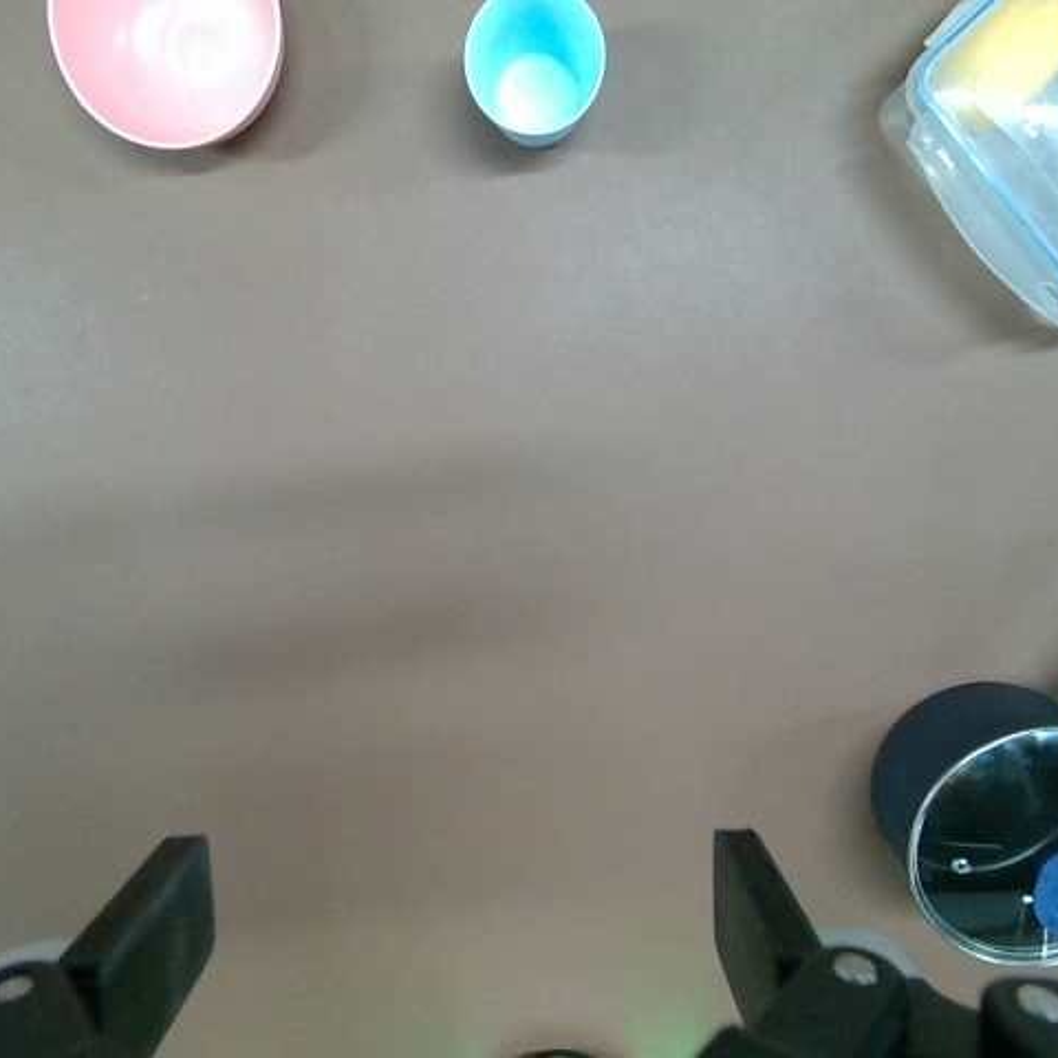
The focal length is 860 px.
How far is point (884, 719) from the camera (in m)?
0.618
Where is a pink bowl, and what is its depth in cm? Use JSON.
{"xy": [173, 76], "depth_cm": 51.8}
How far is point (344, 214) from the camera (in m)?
0.549
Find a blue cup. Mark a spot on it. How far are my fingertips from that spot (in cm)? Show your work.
Where the fingertips would meet: pixel (467, 843), depth ≈ 16.4 cm
Blue cup: pixel (534, 54), depth ≈ 51.5 cm
Ahead = object depth − fingertip depth = 51.5 − 16.4 = 35.1 cm
Right of the fingertips ≈ 1.8 cm
Down from the fingertips ≈ -35.1 cm
Straight-line distance = √(ahead² + right² + down²) = √(35.1² + 1.8² + (-35.1)²) = 49.7 cm
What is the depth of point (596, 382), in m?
0.570
